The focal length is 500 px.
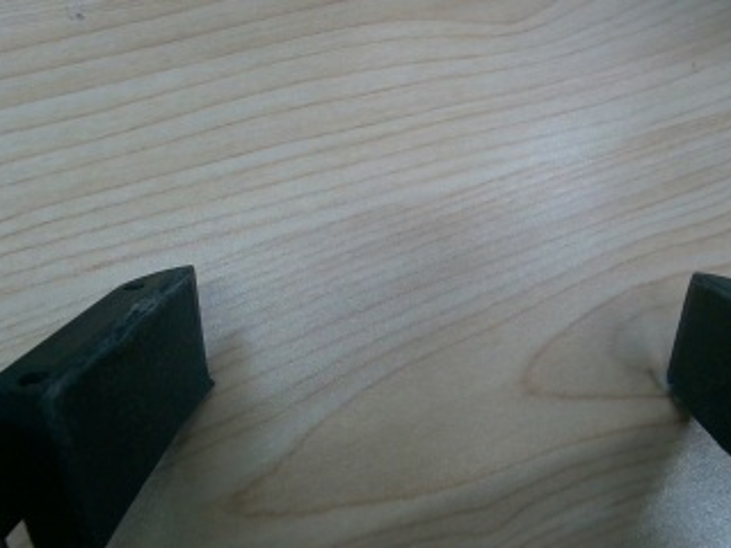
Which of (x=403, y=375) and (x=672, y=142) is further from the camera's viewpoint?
(x=672, y=142)

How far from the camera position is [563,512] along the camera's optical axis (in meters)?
0.084

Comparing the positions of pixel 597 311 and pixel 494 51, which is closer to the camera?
pixel 597 311

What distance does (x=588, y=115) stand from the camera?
0.122 meters

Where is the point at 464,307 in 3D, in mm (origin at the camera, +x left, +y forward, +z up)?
(-21, 102, -7)

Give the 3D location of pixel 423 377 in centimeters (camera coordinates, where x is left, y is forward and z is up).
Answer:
(-1.1, 9.6, -2.0)

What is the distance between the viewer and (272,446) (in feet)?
0.301

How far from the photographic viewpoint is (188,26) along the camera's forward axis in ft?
0.462

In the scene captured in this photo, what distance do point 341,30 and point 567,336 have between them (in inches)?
3.99

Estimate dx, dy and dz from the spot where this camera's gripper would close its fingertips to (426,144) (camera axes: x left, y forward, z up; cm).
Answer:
(0.1, 0.7, 3.9)

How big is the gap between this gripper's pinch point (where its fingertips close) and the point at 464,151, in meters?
0.038

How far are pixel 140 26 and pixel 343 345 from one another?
110 mm

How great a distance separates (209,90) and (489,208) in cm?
7.8

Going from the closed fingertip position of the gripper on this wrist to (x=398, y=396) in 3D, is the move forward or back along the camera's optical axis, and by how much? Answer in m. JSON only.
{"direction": "back", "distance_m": 0.018}

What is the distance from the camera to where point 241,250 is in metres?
0.110

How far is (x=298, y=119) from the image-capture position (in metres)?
0.125

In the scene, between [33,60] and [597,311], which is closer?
[597,311]

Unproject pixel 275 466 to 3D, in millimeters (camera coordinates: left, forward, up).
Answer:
(16, 90, -35)

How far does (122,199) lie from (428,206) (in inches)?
2.77

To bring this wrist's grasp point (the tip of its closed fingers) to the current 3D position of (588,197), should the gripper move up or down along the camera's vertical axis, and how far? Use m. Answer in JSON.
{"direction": "up", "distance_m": 0.025}

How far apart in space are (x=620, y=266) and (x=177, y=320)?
0.290 ft

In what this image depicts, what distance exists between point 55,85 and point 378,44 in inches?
3.35

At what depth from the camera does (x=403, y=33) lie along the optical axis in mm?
137

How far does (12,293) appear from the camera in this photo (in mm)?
108

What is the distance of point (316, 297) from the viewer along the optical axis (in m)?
0.104
